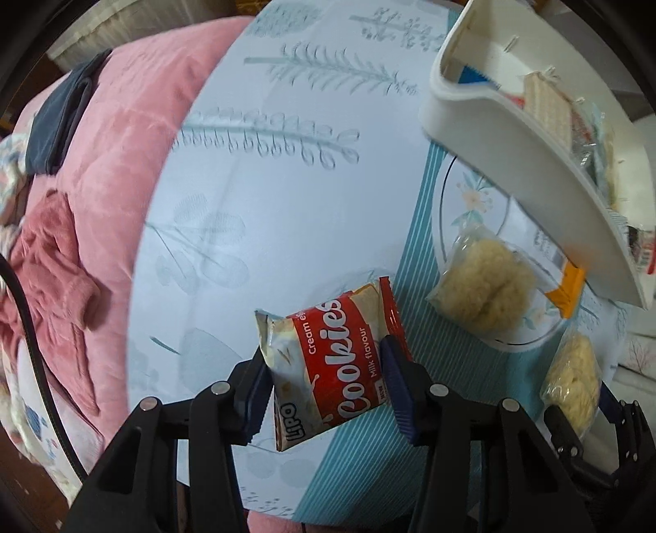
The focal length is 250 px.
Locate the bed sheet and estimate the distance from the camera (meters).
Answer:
(286,184), 0.167 meters

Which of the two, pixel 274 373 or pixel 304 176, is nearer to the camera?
pixel 274 373

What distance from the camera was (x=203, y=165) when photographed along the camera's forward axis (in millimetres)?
167

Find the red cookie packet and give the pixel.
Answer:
(332,369)

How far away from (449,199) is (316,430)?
17.2 centimetres

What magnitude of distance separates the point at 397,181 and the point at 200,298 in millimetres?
166

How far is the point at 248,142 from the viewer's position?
0.165 m

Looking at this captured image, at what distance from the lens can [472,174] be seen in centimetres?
16.4

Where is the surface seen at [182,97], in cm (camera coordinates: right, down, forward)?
(-24.2, -30.2, 29.0)

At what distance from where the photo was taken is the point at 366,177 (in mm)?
166

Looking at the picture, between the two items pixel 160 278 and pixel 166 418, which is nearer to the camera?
pixel 166 418

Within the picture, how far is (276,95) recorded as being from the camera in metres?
0.163

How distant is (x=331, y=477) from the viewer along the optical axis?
176 millimetres

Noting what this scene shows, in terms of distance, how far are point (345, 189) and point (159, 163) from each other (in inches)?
13.16

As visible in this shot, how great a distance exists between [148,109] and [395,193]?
17.92 inches

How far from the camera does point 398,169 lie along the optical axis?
165 millimetres

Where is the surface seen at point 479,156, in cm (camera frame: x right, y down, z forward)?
(10.9, -8.7, 14.1)

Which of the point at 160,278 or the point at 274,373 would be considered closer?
the point at 274,373

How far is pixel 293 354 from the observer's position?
9.6cm
